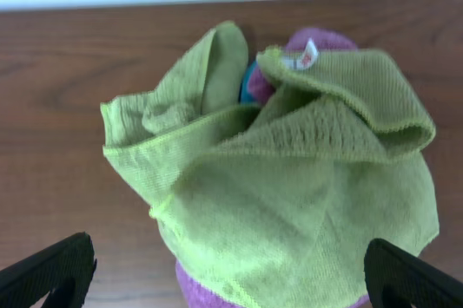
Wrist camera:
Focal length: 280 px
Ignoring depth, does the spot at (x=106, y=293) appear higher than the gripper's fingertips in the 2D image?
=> no
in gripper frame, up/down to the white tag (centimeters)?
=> 4.9 cm up
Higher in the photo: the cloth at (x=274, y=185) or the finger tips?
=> the cloth at (x=274, y=185)
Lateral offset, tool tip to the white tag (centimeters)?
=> 4.5 cm to the right
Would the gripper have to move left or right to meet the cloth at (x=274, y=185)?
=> right
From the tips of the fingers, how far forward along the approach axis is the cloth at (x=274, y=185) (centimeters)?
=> ~6.8 cm
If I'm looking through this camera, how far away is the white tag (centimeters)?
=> ~18.2 cm
